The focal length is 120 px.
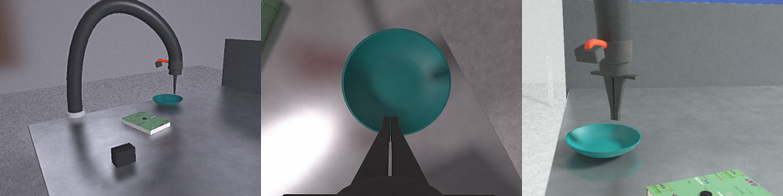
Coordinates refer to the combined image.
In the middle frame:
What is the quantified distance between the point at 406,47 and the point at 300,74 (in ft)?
0.577

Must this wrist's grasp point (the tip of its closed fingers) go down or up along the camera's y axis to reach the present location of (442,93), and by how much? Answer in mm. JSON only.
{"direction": "up", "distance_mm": 35}

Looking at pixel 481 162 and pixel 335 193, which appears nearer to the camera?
pixel 481 162

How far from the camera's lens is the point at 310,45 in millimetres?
180

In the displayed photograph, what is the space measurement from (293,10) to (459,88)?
0.274 metres

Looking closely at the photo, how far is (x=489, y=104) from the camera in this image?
3.787 ft

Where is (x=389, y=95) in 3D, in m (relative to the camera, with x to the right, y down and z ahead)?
(-0.003, -0.003, 0.198)

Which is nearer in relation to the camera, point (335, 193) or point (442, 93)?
point (442, 93)

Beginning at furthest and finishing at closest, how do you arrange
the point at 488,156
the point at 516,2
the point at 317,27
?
the point at 516,2 > the point at 488,156 > the point at 317,27

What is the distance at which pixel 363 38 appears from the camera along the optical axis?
17.5cm

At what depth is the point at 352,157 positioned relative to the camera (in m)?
0.245

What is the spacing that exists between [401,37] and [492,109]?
1429 millimetres

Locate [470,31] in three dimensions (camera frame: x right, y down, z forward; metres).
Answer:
(0.642, -0.541, 0.963)

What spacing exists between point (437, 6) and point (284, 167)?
123.3 cm

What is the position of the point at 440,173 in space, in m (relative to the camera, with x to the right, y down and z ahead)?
(0.105, 0.162, 0.253)

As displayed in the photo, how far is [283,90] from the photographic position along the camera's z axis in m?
0.202

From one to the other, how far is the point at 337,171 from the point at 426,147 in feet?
0.649

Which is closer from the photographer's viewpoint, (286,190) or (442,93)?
(442,93)

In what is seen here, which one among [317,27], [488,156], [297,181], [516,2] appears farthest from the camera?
[516,2]

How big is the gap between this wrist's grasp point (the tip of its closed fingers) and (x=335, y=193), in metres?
0.268

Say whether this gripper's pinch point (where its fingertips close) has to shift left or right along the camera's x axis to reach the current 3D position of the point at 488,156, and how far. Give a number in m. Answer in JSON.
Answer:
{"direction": "right", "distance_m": 0.197}

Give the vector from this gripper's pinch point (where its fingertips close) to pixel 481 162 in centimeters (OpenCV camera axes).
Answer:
(18.5, 10.3, 9.0)

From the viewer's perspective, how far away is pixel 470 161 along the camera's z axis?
0.241 meters

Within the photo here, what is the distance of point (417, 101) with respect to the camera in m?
0.198

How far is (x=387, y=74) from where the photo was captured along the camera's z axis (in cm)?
18.7

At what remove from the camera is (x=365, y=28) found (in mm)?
171

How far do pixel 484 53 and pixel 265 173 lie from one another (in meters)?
1.428
